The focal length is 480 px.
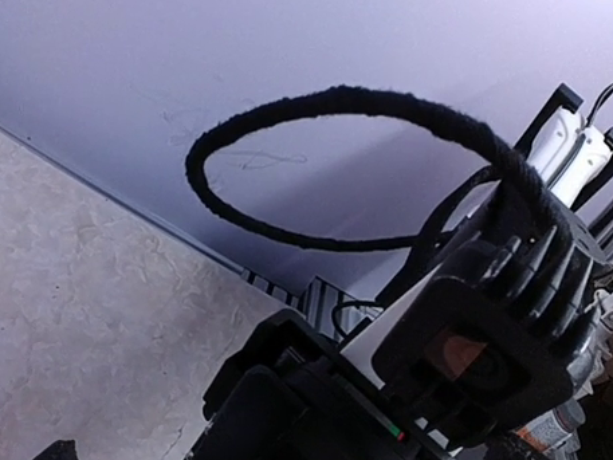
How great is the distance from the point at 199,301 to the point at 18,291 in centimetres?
20.4

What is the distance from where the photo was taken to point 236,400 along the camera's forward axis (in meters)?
0.122

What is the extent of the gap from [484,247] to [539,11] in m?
0.528

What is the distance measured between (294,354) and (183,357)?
1.108 feet

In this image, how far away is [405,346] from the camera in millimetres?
98

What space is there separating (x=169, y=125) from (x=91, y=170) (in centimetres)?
14.8

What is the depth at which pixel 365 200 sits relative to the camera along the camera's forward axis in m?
0.621

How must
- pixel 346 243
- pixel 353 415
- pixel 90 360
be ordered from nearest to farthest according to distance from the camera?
pixel 353 415 < pixel 90 360 < pixel 346 243

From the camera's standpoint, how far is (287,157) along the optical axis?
0.603 m

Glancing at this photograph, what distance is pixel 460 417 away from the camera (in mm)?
96

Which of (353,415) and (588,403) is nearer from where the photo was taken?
(353,415)

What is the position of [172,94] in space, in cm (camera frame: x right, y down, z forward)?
(-17.1, -17.4, 57.5)

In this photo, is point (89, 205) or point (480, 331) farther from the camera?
point (89, 205)

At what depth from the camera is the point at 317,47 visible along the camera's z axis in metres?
0.530

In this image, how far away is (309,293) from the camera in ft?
2.175

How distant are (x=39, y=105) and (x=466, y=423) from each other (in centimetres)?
69.2

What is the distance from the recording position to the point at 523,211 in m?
0.097

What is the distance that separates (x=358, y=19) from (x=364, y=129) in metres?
0.135

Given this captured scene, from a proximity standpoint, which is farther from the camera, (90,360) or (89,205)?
(89,205)

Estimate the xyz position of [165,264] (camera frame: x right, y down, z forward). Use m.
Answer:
(-0.164, 0.041, 0.537)

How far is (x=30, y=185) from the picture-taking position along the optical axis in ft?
1.632

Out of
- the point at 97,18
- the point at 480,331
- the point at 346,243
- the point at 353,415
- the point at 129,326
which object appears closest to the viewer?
the point at 480,331

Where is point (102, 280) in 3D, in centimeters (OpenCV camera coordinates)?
(-21.3, 5.3, 46.3)
